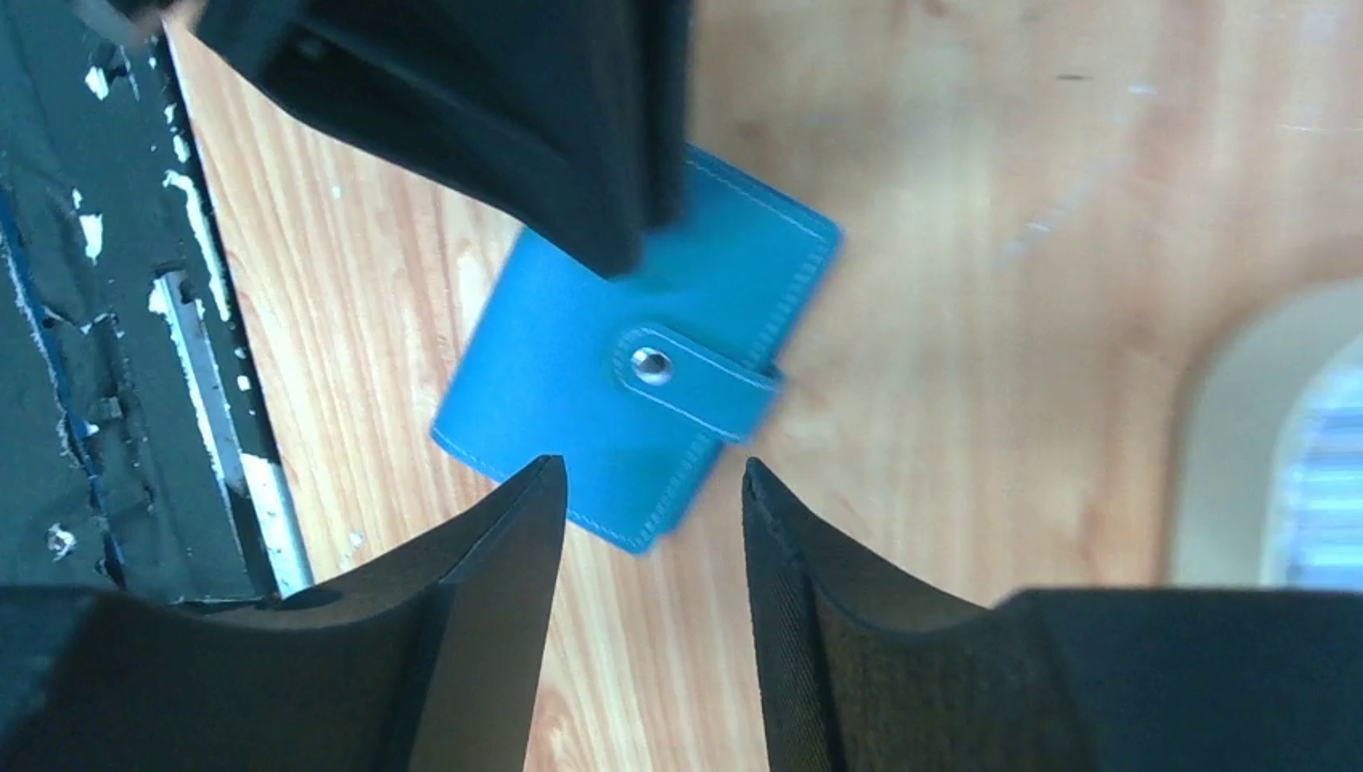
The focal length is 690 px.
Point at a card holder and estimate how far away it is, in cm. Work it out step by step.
Pixel: (618, 377)
Opposite edges: (507, 267), (768, 406)
Span in the image = sqrt((768 - 507)^2 + (406 - 267)^2) = 296 px
True span: about 7.8 cm
Distance = focal length * true span / span in the image = 690 * 7.8 / 296 = 18.2 cm
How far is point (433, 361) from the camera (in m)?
0.21
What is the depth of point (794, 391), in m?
0.20
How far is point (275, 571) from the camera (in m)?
0.23
